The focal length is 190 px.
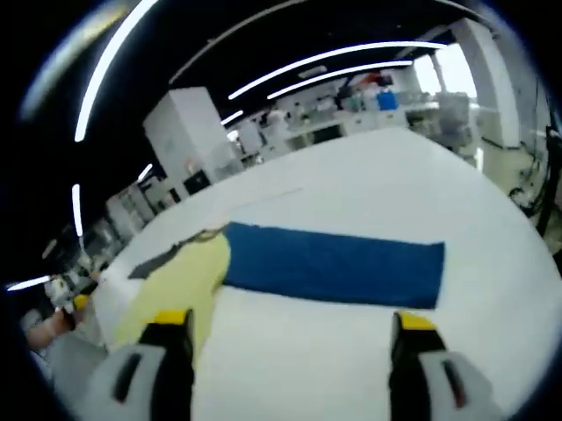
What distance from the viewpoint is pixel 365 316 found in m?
0.155

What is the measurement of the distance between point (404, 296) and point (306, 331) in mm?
106

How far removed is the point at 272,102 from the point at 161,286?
744.6cm

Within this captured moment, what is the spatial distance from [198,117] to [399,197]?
133.92 inches

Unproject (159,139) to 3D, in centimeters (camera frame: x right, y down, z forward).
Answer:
(-233.2, -156.3, 242.9)

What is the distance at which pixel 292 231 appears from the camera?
330 mm

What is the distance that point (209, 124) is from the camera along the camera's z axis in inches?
108.27

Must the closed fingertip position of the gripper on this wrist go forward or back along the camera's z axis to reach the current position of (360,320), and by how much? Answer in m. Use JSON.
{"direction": "forward", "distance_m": 0.025}

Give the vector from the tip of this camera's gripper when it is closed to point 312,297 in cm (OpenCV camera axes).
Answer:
(1.5, 2.7, 7.3)

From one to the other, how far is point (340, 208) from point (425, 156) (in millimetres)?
315

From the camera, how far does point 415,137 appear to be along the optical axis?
0.528m

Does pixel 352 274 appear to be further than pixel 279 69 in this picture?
No

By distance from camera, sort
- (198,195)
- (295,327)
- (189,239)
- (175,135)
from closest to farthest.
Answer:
(295,327) → (189,239) → (198,195) → (175,135)

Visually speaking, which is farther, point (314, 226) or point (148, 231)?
point (148, 231)

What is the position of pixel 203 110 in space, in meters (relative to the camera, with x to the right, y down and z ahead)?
(-1.567, -2.114, 2.604)

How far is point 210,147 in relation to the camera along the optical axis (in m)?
2.747

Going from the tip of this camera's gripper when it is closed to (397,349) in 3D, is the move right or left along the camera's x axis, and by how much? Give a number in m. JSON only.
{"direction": "right", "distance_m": 0.044}

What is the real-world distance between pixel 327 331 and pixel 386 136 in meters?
0.809

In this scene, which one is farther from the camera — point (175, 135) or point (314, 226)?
point (175, 135)

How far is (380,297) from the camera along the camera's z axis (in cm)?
16.2

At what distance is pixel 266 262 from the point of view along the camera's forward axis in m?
0.285

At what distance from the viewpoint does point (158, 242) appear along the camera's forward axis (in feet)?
2.322

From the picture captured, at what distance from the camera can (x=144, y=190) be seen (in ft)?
15.392

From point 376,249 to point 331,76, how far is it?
7.372 metres

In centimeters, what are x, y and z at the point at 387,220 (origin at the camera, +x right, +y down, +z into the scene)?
(14.9, -0.9, 25.1)

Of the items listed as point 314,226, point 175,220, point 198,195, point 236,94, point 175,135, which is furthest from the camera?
point 236,94

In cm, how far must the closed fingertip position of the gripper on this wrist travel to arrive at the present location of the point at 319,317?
6.6
